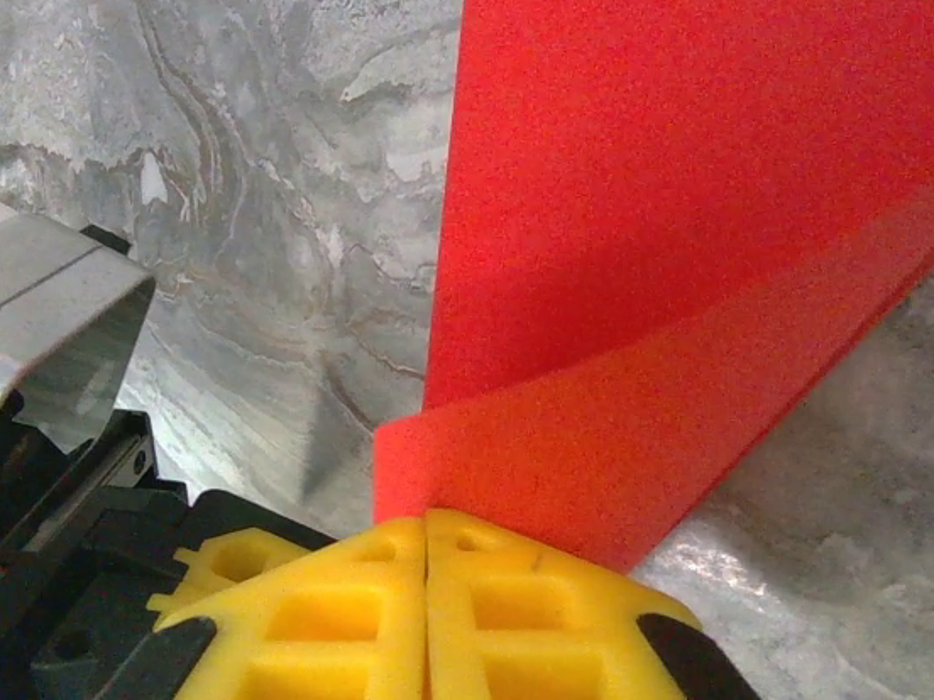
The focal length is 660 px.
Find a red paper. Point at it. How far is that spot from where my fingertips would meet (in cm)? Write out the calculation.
Where the fingertips would meet: at (427, 544), depth ≈ 9.3 cm
Red paper: at (706, 159), depth ≈ 8.3 cm
Ahead = object depth − fingertip depth = 8.3 − 9.3 = -1.0 cm
Right of the fingertips ≈ 3.5 cm
Down from the fingertips ≈ -5.3 cm
Distance = √(ahead² + right² + down²) = √((-1.0)² + 3.5² + (-5.3)²) = 6.4 cm
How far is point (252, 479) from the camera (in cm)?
19.7
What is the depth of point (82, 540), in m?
0.13
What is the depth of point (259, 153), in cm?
17.1
